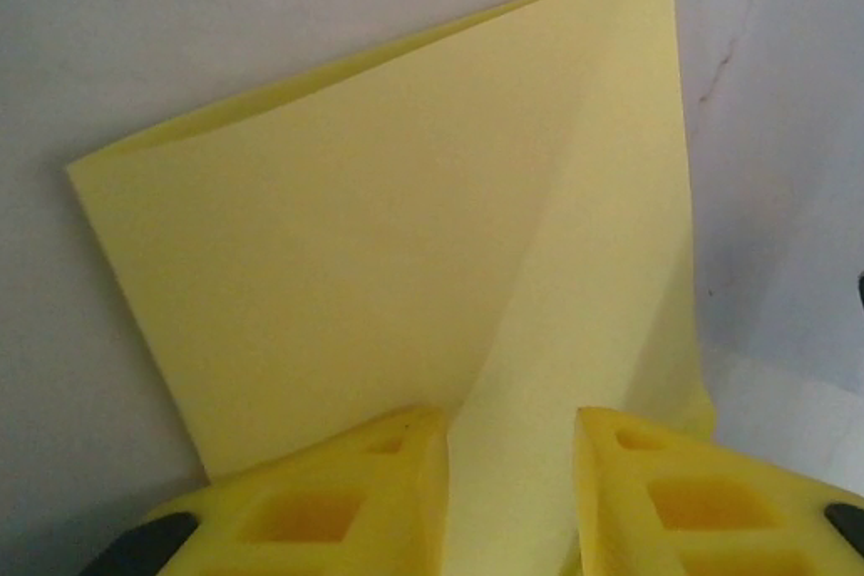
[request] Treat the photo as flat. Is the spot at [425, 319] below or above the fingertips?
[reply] above
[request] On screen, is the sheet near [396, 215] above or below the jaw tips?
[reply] above
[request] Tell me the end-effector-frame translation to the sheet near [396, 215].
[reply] left 1.4 cm, then up 3.3 cm, then forward 0.6 cm
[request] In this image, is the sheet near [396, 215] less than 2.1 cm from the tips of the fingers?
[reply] no
